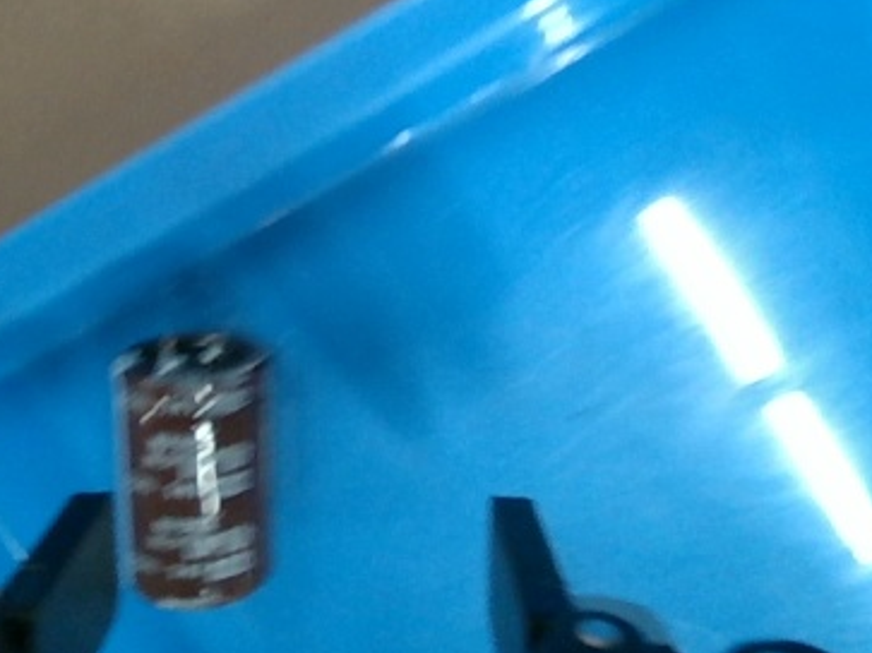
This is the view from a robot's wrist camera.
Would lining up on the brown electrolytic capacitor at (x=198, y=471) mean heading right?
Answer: Nope
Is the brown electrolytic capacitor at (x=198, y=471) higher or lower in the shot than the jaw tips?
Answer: Higher
